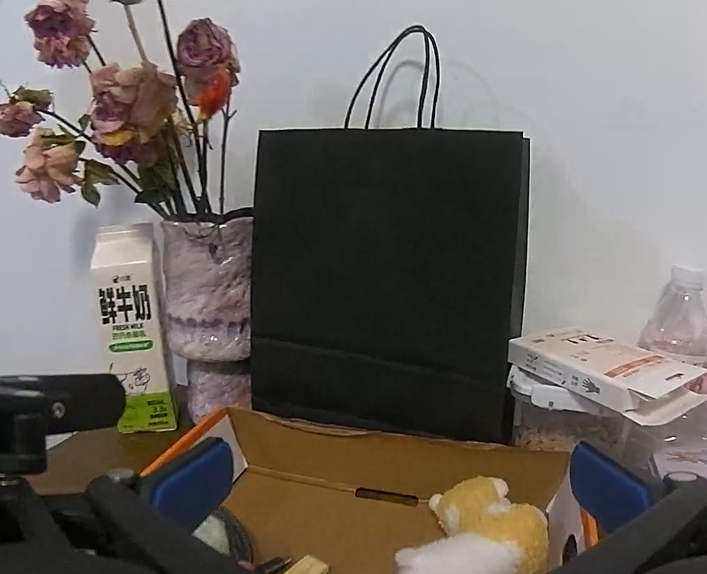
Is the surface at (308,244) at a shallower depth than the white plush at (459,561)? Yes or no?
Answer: no
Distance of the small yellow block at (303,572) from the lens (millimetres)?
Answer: 338 mm
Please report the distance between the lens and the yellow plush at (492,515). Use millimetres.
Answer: 340 mm
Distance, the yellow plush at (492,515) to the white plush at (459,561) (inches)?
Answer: 2.0 in
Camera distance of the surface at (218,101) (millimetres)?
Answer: 349 mm
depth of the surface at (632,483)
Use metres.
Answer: 0.089 m
